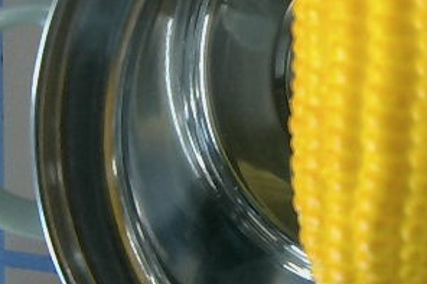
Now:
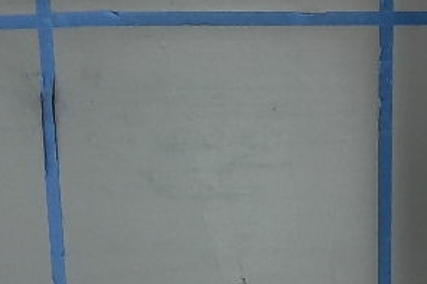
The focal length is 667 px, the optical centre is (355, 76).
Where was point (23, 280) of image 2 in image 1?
out of view
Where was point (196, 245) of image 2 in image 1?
out of view
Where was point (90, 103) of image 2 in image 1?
out of view
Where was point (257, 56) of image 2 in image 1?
out of view
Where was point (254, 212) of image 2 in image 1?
out of view
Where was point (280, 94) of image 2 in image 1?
out of view
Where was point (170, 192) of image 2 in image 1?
out of view
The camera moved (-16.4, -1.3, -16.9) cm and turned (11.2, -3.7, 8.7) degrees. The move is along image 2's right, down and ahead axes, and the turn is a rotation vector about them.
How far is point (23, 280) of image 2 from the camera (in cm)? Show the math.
Match in image 1: out of view, so can't triangulate
Depth: about 49.6 cm
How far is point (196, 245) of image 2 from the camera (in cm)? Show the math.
Match in image 1: out of view, so can't triangulate
Depth: about 49.0 cm
